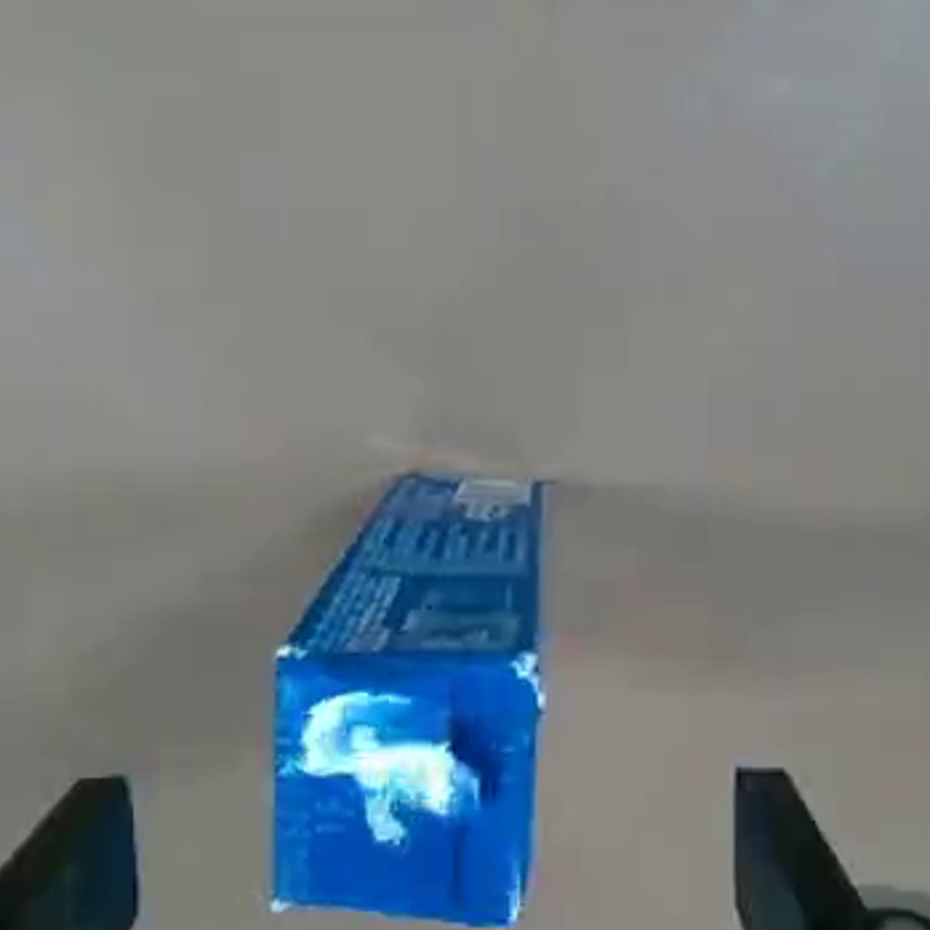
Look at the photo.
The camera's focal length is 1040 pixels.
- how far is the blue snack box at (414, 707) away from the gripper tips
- 5.9cm
